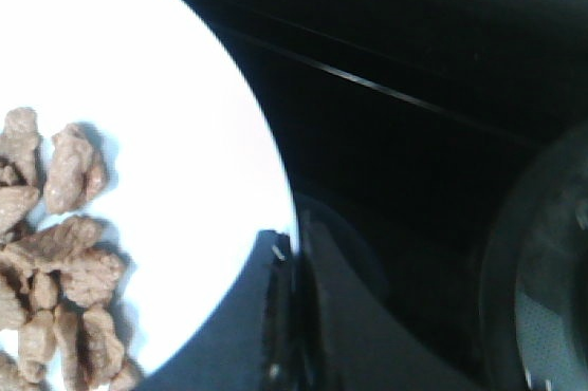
### The light-brown meat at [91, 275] sits toward which compass direction, east or west, if this photo was taken with the camera level and looking north?
West

### Would cropping away the left half of this picture keep the light-brown meat in view?
No

